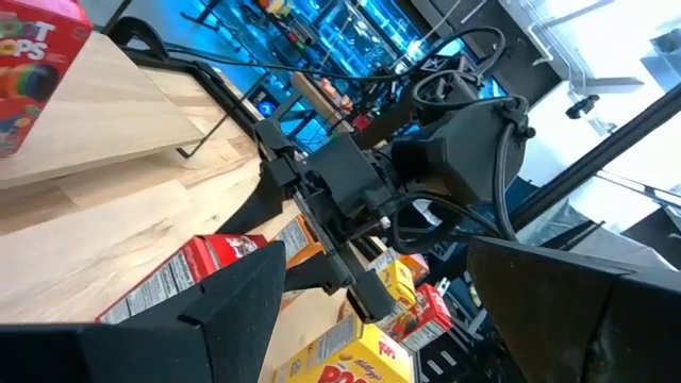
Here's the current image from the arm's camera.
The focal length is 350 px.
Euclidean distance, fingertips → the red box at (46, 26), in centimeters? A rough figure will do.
22 cm
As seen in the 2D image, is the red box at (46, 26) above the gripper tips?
yes
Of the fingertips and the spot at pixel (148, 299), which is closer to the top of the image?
the fingertips
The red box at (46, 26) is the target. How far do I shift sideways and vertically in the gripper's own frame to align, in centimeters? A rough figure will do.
left by 17 cm, up by 8 cm
